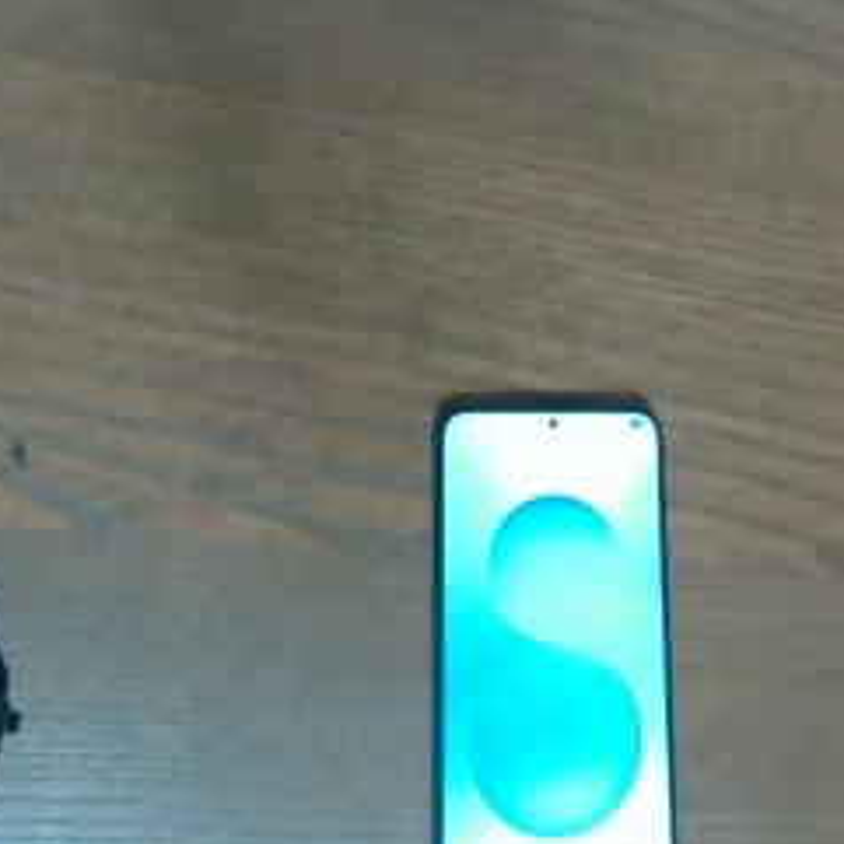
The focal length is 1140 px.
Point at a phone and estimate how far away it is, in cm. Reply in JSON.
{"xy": [555, 695], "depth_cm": 34.9}
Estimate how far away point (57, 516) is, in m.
0.330
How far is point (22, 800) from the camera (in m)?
0.312
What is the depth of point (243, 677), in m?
0.335
